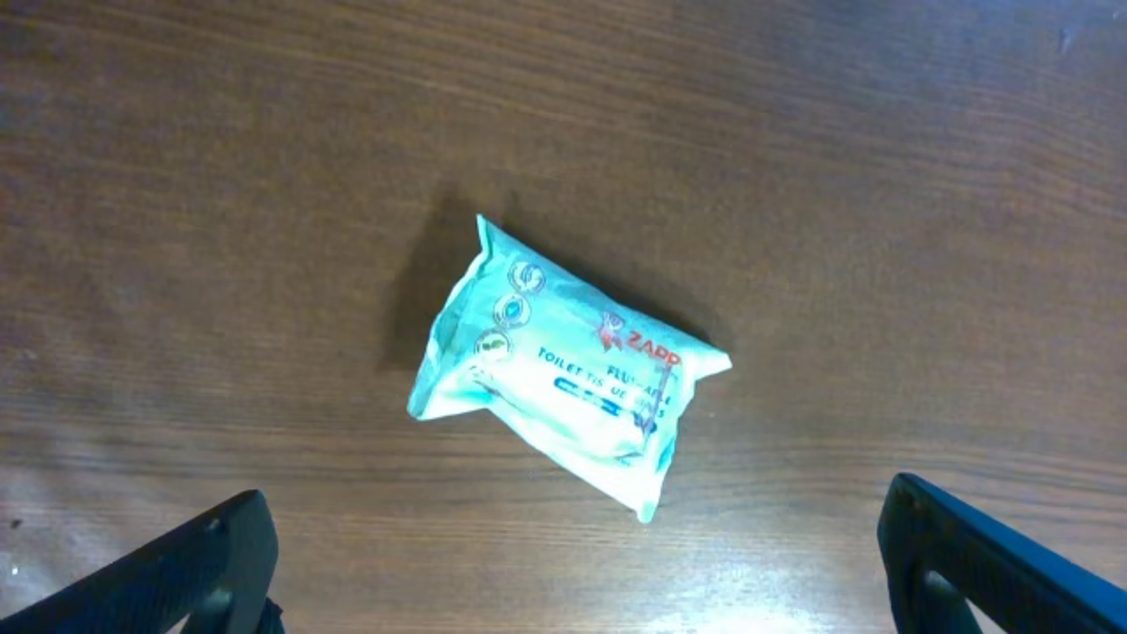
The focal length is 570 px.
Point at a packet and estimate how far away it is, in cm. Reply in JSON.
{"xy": [581, 370], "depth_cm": 22.2}
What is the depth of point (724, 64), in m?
0.26
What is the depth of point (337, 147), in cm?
22.6
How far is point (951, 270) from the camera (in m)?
0.29
